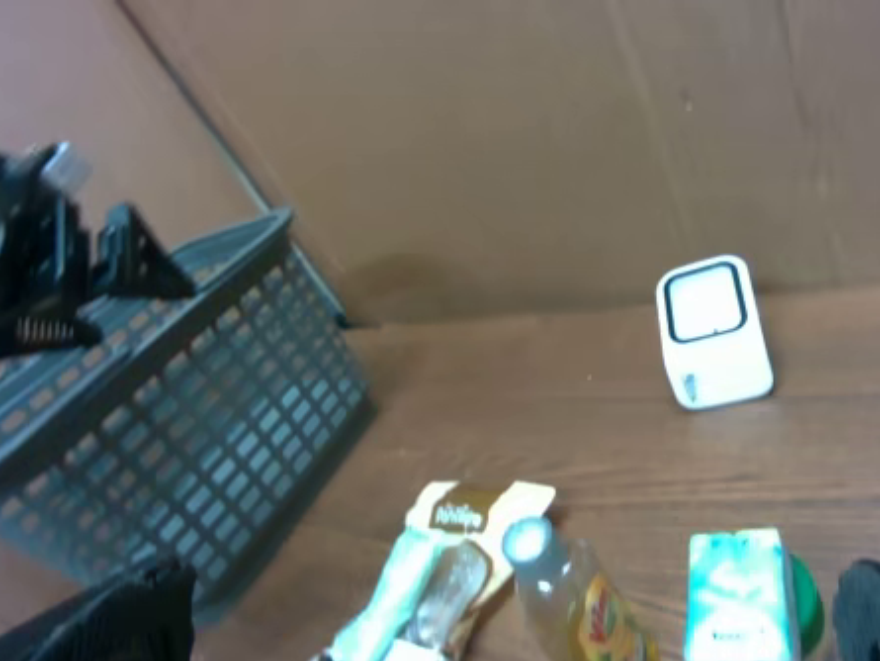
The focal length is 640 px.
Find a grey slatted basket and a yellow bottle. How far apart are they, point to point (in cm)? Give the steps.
Grey slatted basket: at (143, 446), depth ≈ 58.7 cm
Yellow bottle: at (596, 642), depth ≈ 37.2 cm
Offset in the image plane ≈ 40.4 cm
Depth offset = 58.7 − 37.2 = 21.5 cm
Total distance = √(offset in the image plane² + depth offset²) = √(40.4² + 21.5²) = 45.8 cm
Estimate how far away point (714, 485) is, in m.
0.529
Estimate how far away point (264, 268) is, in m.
0.691
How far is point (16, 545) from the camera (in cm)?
55.1
